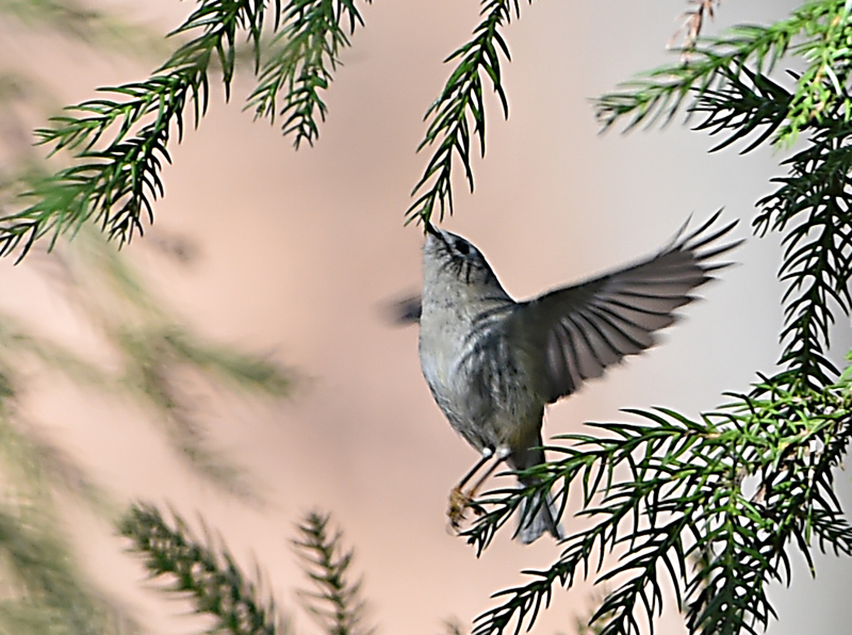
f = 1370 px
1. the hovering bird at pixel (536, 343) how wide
10.2 centimetres
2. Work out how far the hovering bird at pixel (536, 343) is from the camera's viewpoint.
39.3 centimetres
